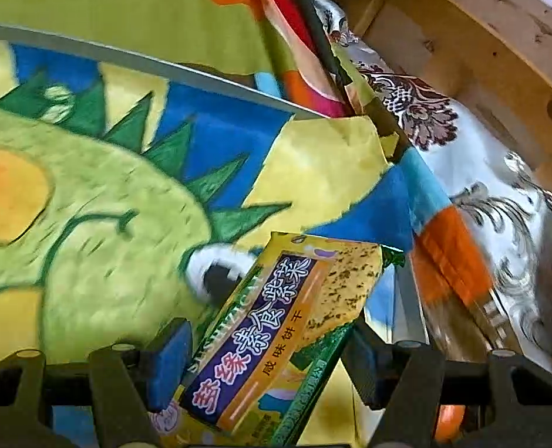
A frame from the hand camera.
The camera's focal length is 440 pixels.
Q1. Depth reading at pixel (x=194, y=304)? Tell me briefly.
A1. From the lens, pixel (x=194, y=304) is about 24.1cm away.

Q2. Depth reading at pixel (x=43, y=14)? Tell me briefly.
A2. From the lens, pixel (x=43, y=14) is about 27.5cm away.

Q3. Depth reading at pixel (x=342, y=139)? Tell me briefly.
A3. From the lens, pixel (x=342, y=139) is about 33.7cm away.

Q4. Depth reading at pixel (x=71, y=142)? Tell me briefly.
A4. From the lens, pixel (x=71, y=142) is about 26.5cm away.

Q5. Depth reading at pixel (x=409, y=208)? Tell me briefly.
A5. From the lens, pixel (x=409, y=208) is about 33.5cm away.

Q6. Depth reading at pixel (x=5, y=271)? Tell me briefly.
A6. From the lens, pixel (x=5, y=271) is about 20.2cm away.

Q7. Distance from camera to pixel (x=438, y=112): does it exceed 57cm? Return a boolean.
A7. false

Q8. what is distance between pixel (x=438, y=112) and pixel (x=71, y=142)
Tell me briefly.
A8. distance from pixel (x=438, y=112) to pixel (x=71, y=142) is roughly 31.8cm

